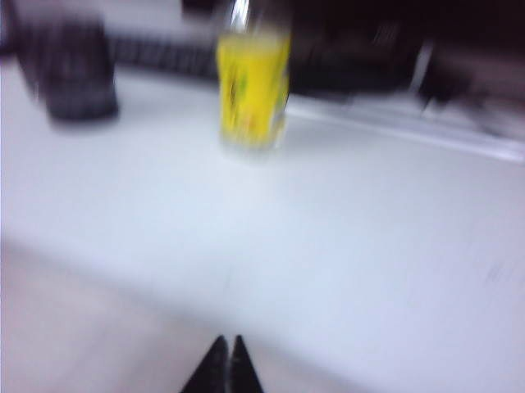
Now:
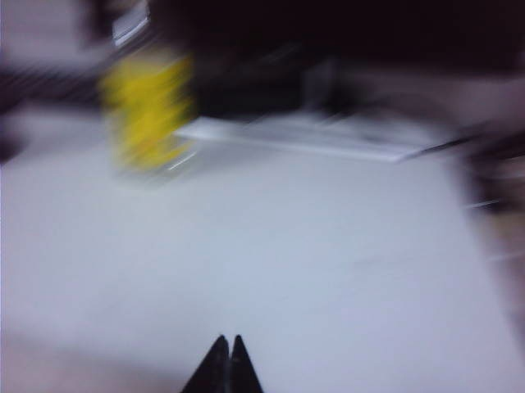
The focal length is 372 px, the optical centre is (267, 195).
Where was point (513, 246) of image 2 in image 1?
out of view
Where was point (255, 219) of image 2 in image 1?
[358, 211]
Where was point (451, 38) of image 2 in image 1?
out of view
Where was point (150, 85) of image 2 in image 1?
[263, 58]
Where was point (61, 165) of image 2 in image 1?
[161, 133]
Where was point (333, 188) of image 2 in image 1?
[445, 185]
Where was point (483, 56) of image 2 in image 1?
out of view
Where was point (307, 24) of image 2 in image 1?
out of view
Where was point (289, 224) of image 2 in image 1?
[397, 221]
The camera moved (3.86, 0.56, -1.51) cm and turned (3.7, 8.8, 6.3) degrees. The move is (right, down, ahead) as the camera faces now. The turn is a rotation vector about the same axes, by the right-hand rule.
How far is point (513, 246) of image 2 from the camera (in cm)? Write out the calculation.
Match in image 1: out of view, so can't triangulate
Depth by eye: about 29.7 cm
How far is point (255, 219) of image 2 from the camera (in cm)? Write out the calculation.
Match in image 1: (358, 211)
Lens distortion: small
Without the rotation = (358, 211) rotated by (-3.7, -8.8, -6.3) degrees = (302, 228)
Disparity in x = 302 - 255 = 47 px
Pixels from centre = 302 - 267 = 35 px
Depth = (focal length * move right - pixels from centre * move ahead) / disparity = (372 * 3.86 - 35 * (-1.51)) / 47 = (1435.92 - (-52.85)) / 47 = 1488.77 / 47 = 31.7 cm
